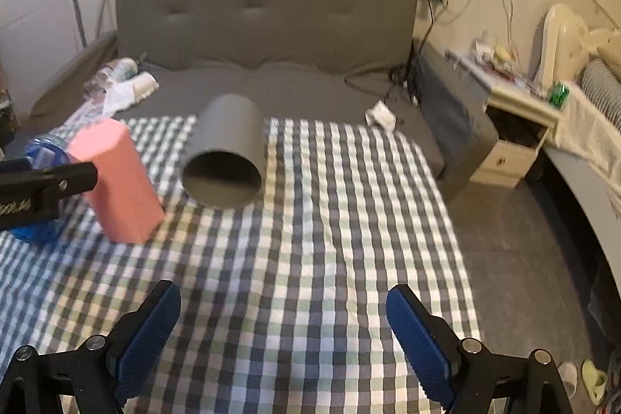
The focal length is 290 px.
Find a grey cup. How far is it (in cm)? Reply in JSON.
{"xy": [224, 164], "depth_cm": 29.1}
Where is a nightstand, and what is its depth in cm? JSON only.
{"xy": [516, 112], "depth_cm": 75.4}
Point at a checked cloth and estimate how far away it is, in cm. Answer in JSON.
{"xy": [283, 385], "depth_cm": 16.4}
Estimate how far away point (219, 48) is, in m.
0.924
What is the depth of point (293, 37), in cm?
89.1
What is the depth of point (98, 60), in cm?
83.7
